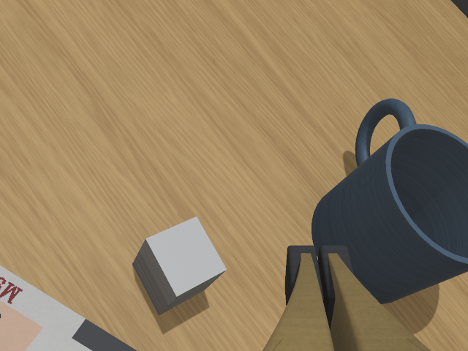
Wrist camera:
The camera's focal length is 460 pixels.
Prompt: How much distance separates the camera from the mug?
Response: 295 millimeters

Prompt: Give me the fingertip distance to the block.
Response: 98 millimeters

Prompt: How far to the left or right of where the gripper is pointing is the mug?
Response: 96 millimeters to the right

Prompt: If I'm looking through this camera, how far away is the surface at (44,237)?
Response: 222 millimeters

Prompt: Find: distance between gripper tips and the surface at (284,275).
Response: 146 millimeters

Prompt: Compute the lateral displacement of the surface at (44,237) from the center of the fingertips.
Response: 119 millimeters to the left

